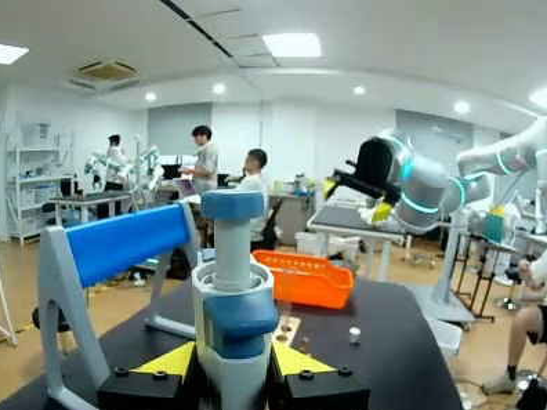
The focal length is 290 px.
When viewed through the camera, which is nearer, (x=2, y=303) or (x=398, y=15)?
(x=2, y=303)

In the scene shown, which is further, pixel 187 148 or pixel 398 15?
pixel 187 148

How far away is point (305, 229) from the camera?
14.274 feet

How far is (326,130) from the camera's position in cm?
541.4

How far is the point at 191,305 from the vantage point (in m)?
0.663

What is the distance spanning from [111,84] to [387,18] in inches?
171.31

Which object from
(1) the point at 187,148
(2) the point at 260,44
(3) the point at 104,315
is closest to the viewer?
(3) the point at 104,315

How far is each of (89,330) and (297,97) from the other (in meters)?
5.578

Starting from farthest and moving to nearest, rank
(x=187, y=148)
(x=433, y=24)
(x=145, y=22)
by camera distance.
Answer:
(x=187, y=148)
(x=145, y=22)
(x=433, y=24)

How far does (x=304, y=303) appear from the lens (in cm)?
73.6

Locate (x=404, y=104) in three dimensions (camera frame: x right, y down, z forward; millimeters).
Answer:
(2405, -1850, 4754)

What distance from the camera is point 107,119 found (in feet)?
16.987

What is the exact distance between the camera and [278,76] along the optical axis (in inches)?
160.28

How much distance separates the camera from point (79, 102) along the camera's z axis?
14.354 ft

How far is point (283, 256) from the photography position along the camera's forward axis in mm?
867

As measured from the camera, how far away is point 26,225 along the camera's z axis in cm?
325.7

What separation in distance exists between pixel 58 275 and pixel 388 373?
1.772ft

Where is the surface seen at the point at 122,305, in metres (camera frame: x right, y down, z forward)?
(-1.198, 0.800, 2.021)

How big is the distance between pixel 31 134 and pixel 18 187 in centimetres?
94.2

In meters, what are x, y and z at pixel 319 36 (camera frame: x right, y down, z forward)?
(0.572, -1.877, 2.864)

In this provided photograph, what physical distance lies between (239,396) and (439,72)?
4.264m

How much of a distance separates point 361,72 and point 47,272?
420.0 cm

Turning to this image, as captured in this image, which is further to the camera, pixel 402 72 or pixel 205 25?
pixel 402 72
